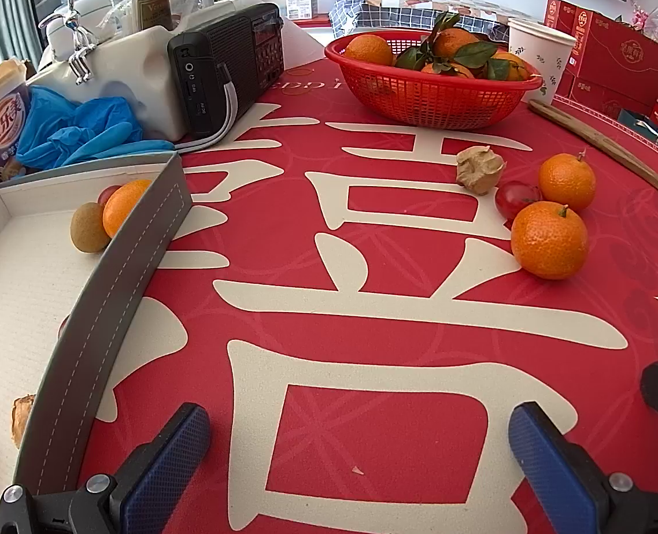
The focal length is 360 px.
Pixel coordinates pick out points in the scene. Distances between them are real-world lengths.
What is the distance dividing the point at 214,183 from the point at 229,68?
9.6cm

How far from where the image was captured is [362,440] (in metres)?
0.105

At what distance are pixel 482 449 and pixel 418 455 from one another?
0.022 m

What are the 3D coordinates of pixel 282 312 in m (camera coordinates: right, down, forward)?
(-0.019, 0.018, 0.141)

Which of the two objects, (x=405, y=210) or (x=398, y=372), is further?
(x=405, y=210)

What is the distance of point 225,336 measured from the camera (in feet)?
0.445

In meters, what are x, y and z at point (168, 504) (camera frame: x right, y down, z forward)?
(-0.044, 0.061, 0.071)

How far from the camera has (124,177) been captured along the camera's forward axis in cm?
18.2

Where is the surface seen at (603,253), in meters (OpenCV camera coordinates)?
(0.150, -0.012, 0.153)

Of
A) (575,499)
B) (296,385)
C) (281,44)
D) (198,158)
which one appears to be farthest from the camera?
(281,44)

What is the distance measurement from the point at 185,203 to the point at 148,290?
0.182 ft

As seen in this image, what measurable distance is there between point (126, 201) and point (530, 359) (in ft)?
0.634

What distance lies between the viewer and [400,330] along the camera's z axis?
132 mm

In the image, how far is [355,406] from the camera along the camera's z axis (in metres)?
0.113

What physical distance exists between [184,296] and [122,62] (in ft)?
0.632

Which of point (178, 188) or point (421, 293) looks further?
point (178, 188)

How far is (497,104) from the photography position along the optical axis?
0.208 meters

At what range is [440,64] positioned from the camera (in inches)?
8.19

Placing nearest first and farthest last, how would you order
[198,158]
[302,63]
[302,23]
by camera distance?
[198,158] < [302,63] < [302,23]

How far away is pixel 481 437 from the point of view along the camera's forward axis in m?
0.101

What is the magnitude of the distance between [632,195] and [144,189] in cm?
32.1

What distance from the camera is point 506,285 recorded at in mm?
143

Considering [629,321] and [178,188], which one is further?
[178,188]
